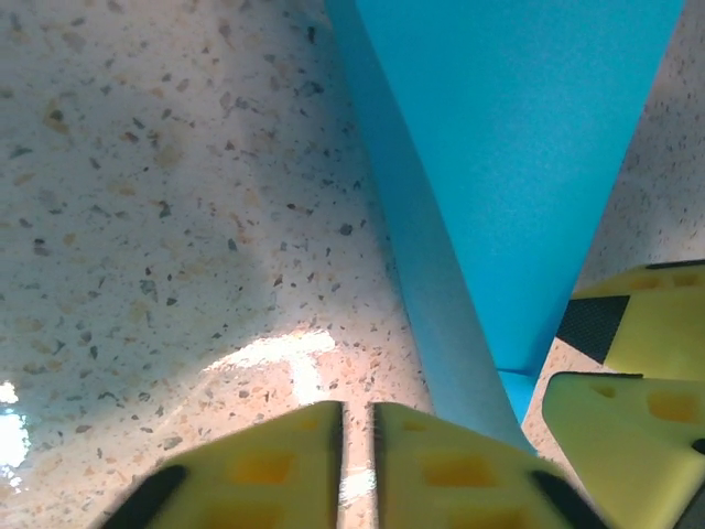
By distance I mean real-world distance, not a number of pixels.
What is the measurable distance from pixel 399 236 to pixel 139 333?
0.069 metres

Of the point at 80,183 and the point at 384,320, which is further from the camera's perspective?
the point at 384,320

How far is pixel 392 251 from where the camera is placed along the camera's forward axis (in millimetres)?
127

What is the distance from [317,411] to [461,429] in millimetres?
27

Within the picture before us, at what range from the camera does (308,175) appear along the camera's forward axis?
108mm

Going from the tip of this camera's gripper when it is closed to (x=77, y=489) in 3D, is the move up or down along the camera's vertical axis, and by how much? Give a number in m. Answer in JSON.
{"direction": "down", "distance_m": 0.019}

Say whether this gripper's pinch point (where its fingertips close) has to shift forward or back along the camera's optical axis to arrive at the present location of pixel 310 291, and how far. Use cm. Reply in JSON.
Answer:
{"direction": "forward", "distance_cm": 2.4}

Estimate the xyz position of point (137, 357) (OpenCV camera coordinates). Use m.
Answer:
(-0.050, 0.022, 0.099)

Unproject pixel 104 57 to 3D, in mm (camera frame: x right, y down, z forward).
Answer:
(-48, -40, 83)

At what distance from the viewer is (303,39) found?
0.100 m

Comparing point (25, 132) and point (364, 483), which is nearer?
point (25, 132)

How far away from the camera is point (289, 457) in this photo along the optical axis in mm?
67

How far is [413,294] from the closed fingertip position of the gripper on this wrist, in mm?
43

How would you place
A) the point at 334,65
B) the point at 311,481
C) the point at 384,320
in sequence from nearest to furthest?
1. the point at 311,481
2. the point at 334,65
3. the point at 384,320

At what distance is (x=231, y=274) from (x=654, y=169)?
18.3 centimetres

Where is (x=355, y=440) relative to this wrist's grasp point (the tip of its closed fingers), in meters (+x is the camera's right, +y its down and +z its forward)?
(0.000, 0.023, 0.045)

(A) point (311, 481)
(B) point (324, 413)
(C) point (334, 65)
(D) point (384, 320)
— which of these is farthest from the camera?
(D) point (384, 320)

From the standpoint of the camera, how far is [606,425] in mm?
102

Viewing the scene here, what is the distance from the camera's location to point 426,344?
0.128 metres

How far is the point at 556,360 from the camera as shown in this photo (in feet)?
0.593

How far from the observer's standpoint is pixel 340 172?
11.3 centimetres

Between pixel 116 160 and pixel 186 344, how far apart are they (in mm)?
45

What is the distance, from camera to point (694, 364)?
0.140 m

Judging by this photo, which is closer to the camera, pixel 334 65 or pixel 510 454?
pixel 510 454

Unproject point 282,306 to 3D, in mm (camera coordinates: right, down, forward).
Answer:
(-19, 11, 114)

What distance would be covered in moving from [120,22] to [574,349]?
19.5cm
